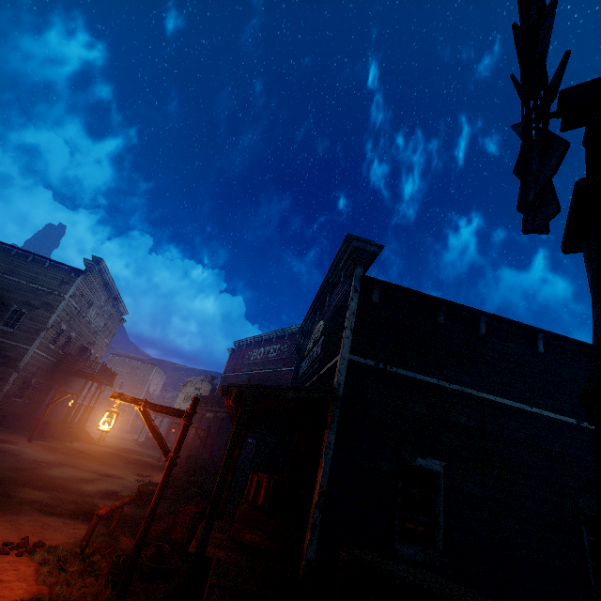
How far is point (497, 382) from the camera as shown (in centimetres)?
729

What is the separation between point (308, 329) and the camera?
1497 centimetres

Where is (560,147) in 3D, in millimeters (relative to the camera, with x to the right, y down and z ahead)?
(2418, -1421, 2799)

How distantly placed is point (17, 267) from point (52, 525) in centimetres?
2122

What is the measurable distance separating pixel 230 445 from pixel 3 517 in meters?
6.30

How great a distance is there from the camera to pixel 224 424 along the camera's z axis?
93.1 ft

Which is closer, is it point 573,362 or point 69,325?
point 573,362

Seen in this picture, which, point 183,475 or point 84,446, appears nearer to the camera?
point 183,475

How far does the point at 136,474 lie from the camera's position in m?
16.5

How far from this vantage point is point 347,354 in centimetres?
690

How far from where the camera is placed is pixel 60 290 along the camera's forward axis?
2164 cm

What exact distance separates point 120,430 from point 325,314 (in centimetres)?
5347

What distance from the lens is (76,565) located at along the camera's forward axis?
5.55 metres

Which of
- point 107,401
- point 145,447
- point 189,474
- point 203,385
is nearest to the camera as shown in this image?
point 189,474

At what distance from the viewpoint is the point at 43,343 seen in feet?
68.2

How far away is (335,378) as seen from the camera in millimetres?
6723

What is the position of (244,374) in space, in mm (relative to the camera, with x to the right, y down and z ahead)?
(-5601, 7390, 30125)

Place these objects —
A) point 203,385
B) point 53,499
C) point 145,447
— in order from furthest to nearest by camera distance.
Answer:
point 203,385, point 145,447, point 53,499

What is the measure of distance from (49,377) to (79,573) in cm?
2384

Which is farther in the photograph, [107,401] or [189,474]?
[107,401]

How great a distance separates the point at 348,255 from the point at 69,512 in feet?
34.8

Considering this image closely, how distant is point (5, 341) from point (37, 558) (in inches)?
787

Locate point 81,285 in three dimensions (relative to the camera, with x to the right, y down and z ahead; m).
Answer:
(-16.62, -1.17, 22.78)
